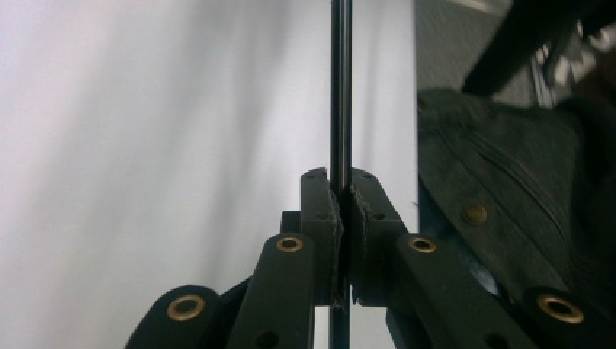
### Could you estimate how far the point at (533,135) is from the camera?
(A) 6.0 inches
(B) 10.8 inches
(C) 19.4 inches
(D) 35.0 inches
B

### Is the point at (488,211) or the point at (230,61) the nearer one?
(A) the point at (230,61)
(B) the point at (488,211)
A

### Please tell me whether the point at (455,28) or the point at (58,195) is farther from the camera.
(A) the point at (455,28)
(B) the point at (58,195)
A

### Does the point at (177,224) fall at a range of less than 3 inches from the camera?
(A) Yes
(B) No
B

